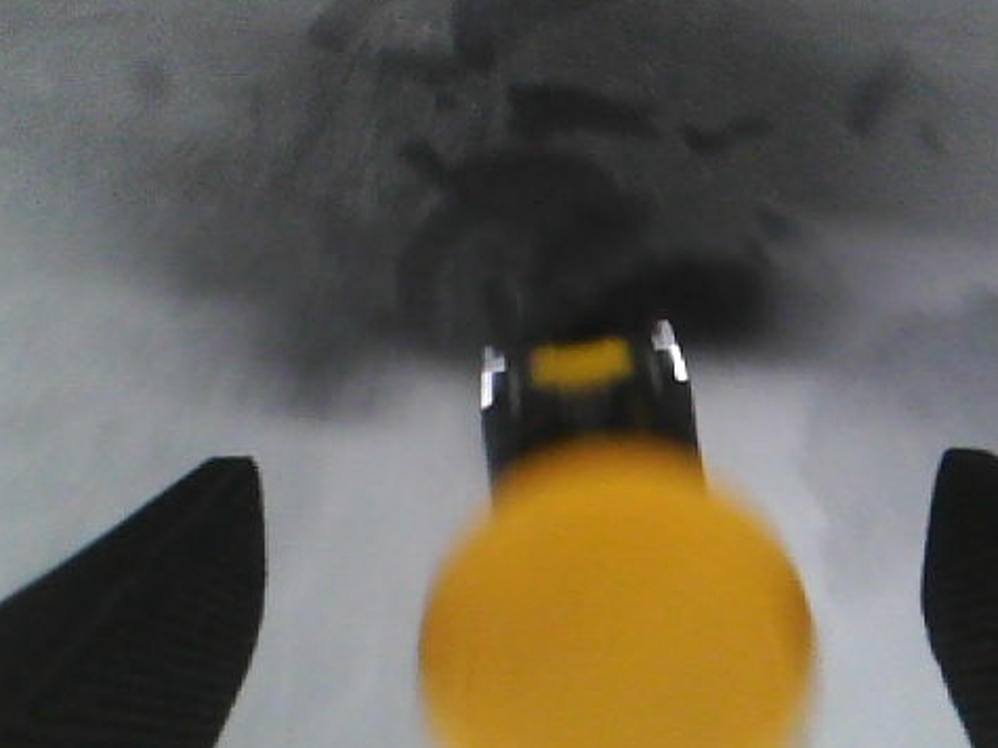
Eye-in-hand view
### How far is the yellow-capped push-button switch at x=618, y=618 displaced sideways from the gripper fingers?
Right by 0.002 m.

